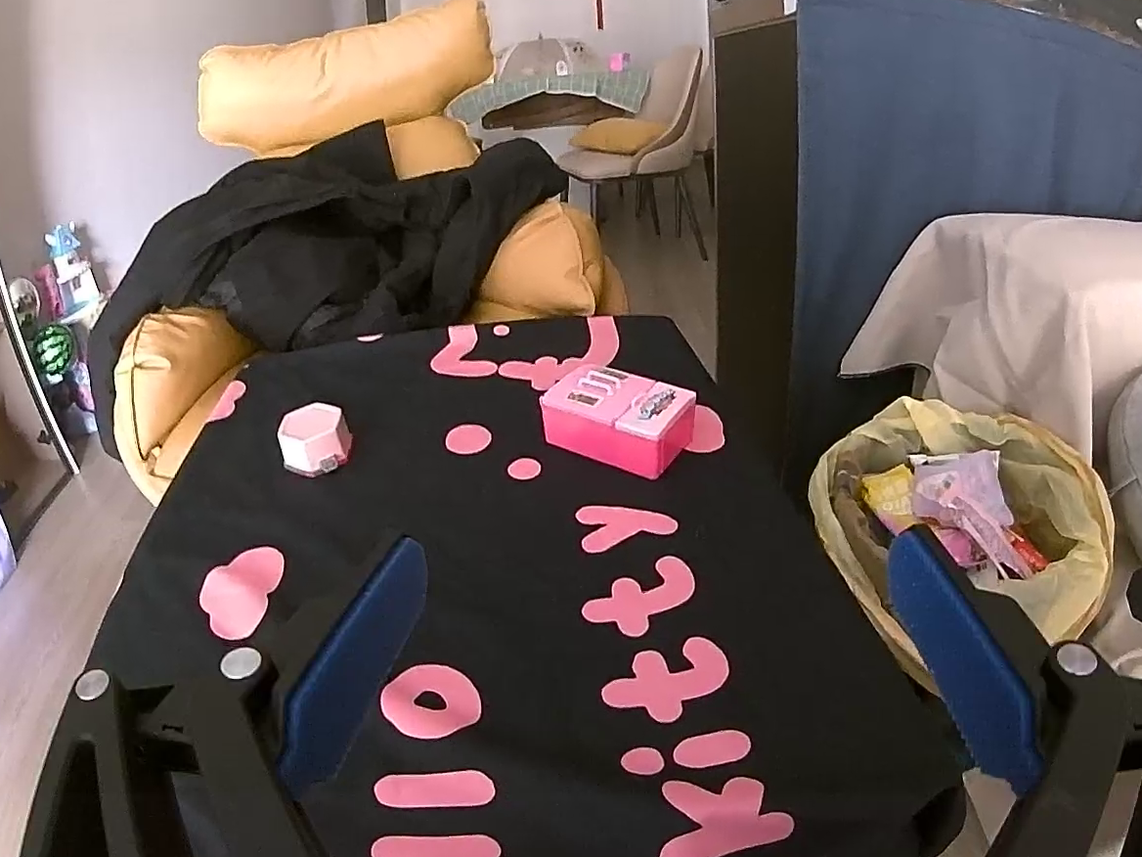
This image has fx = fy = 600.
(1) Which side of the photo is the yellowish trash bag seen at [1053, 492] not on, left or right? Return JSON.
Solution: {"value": "left"}
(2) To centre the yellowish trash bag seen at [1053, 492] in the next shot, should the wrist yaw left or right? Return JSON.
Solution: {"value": "right"}
